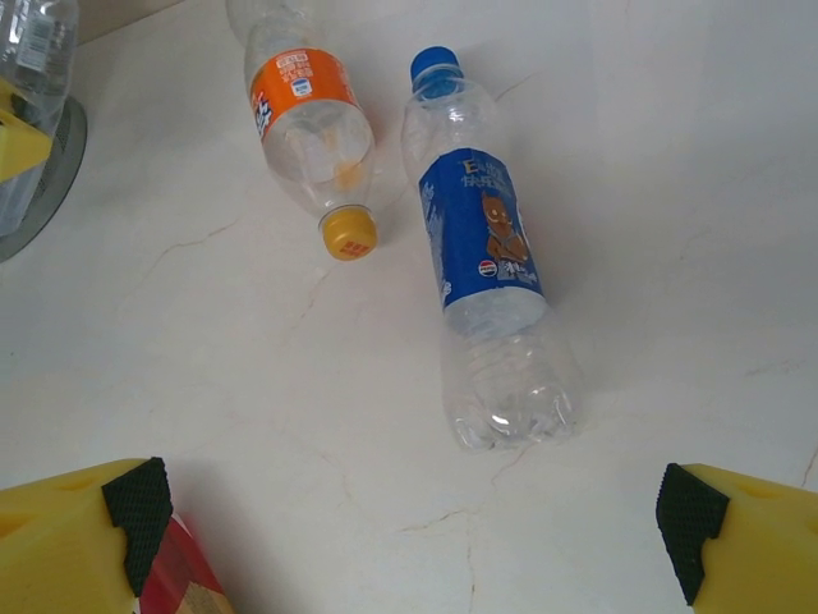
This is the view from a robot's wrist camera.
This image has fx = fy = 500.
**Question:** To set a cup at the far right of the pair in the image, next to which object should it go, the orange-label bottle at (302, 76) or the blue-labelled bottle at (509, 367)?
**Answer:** the blue-labelled bottle

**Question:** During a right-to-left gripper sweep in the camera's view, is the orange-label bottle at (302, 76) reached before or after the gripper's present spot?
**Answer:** after

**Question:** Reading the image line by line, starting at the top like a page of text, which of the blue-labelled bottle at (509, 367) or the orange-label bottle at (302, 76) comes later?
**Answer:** the blue-labelled bottle

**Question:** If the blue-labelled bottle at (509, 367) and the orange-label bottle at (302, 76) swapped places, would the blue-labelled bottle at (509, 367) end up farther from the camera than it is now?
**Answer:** yes

